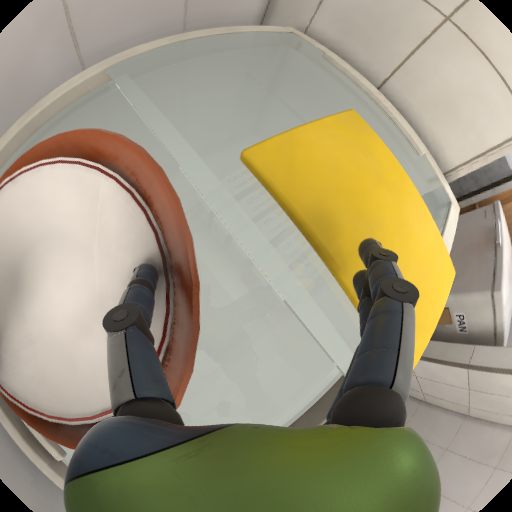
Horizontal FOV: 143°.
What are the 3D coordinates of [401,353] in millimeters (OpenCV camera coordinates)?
(38, 25, 40)

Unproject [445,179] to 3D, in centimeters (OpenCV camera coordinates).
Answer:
(41.1, -16.6, 28.5)

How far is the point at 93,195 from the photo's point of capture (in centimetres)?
12.3

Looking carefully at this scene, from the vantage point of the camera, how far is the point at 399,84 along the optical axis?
0.246 meters

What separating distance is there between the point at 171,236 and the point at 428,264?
0.279 metres

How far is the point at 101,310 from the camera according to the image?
126 millimetres

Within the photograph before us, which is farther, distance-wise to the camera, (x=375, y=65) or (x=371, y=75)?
(x=371, y=75)

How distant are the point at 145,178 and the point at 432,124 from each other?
519mm

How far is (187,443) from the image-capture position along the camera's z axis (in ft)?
0.079

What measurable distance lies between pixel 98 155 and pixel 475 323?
1.354 metres

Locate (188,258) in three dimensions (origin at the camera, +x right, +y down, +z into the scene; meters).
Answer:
(-0.038, 0.001, 0.110)

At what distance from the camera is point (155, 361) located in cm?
6.1

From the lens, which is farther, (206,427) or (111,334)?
(111,334)

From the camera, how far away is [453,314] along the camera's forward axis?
2.182ft

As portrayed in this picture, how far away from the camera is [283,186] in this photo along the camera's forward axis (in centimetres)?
15.6

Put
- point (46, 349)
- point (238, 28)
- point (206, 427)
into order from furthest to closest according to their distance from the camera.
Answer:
1. point (238, 28)
2. point (46, 349)
3. point (206, 427)

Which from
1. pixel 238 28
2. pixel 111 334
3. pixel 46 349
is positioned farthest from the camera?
pixel 238 28

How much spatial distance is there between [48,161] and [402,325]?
24.0 centimetres

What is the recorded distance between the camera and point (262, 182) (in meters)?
0.162

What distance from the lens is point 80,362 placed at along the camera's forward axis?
0.101 m

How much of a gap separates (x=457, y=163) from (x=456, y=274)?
82.6 centimetres

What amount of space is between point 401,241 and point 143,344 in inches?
9.33

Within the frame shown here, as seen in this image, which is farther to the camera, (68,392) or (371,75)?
(371,75)
